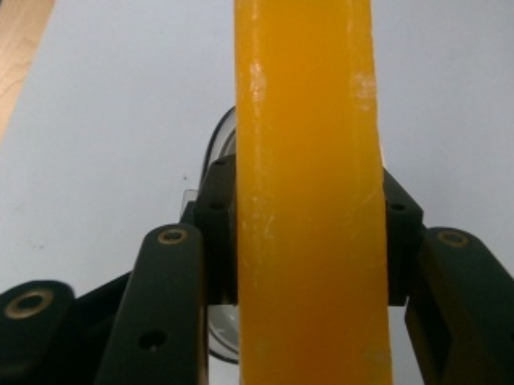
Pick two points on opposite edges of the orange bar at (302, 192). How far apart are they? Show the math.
True size: about 3.1 cm
Edges: (238, 194), (380, 190)
Apparent size = sqrt((380 - 238)^2 + (194 - 190)^2) = 142 px
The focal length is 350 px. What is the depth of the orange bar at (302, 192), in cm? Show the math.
Distance = focal length * true size / apparent size = 350 * 3.1 / 142 = 7.6 cm
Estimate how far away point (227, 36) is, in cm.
23.8
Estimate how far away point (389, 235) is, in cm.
8.0
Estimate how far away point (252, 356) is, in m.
0.07
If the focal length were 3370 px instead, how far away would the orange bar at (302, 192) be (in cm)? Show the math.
Distance = focal length * true size / apparent size = 3370 * 3.1 / 142 = 73.6 cm
